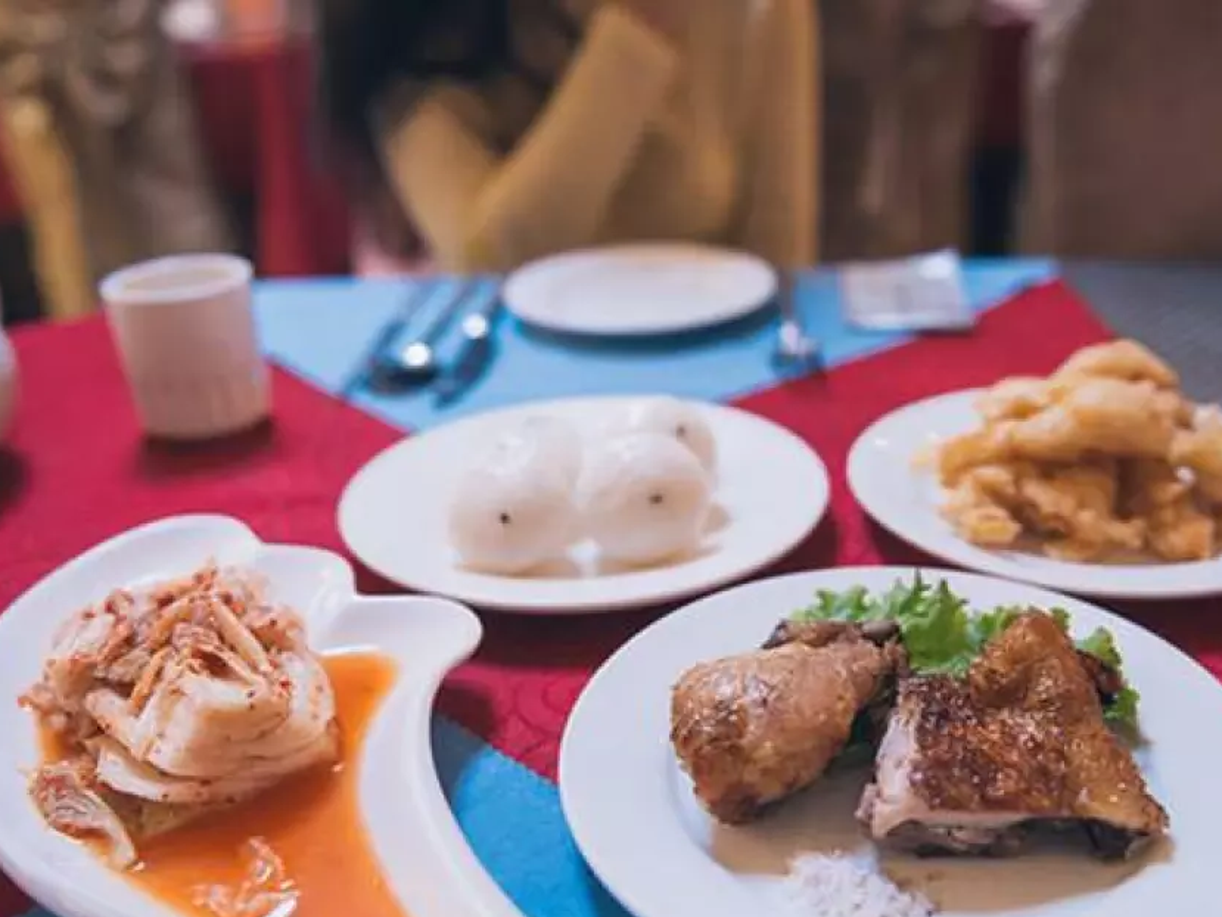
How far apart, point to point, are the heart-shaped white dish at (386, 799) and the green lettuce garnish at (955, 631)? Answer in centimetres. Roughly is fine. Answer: Somewhere around 21 centimetres.
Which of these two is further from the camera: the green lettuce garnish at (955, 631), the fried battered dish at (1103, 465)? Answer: My answer is the fried battered dish.
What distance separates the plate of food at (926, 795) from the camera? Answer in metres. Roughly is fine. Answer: The camera is 0.45 metres from the plate of food at (926, 795).
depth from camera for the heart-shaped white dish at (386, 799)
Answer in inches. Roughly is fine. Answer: Maybe 19 inches.
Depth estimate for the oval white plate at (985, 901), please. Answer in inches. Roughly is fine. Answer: That's 18 inches.
